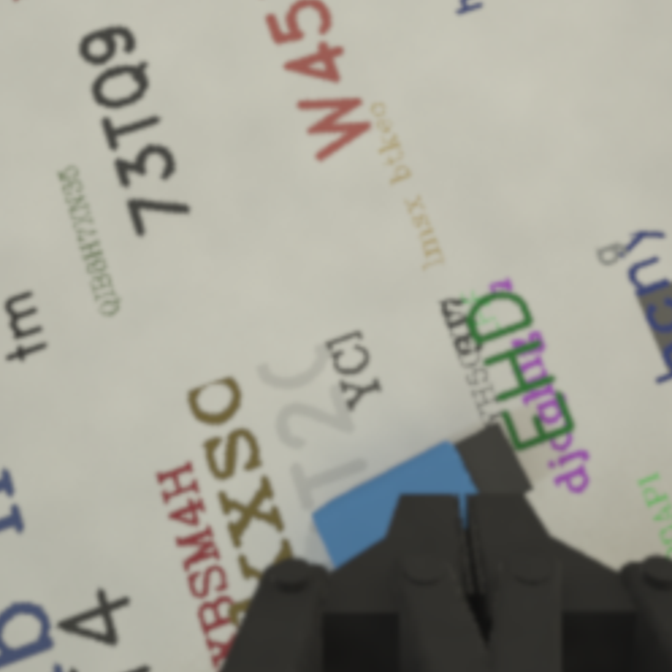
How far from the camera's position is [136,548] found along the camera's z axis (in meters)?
0.229

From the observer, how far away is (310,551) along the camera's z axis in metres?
0.227

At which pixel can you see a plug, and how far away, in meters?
[421,472], 0.216 meters

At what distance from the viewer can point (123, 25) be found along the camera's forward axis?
250 millimetres

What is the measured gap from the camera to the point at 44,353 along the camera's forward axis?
23.7 centimetres

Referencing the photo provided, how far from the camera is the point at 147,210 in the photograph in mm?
241

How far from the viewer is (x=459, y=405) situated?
230 millimetres
